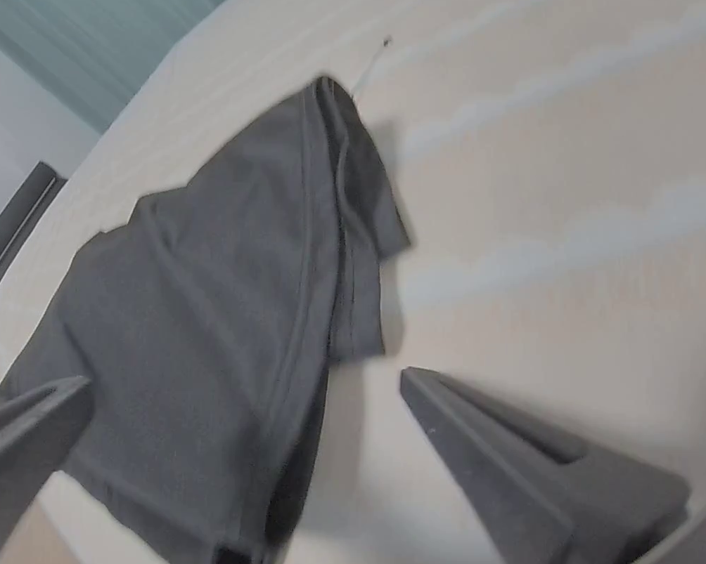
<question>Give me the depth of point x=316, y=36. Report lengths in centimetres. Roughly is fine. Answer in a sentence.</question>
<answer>That's 30cm.</answer>
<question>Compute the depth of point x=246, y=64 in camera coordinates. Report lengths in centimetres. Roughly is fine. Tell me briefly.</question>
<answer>Estimated at 38cm.</answer>
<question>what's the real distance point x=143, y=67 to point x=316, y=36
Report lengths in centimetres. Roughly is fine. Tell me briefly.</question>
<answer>About 192cm, straight-line.</answer>
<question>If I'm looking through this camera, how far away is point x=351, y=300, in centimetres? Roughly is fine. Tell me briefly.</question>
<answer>14cm, roughly.</answer>
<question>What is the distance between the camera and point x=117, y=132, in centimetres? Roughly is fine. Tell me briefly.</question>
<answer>Close to 75cm.</answer>
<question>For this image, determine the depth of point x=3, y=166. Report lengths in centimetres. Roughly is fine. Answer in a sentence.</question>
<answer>Point x=3, y=166 sits about 164cm away.</answer>
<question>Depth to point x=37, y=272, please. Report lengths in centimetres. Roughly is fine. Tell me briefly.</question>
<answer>Close to 48cm.</answer>
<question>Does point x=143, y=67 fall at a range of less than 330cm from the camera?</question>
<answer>yes</answer>
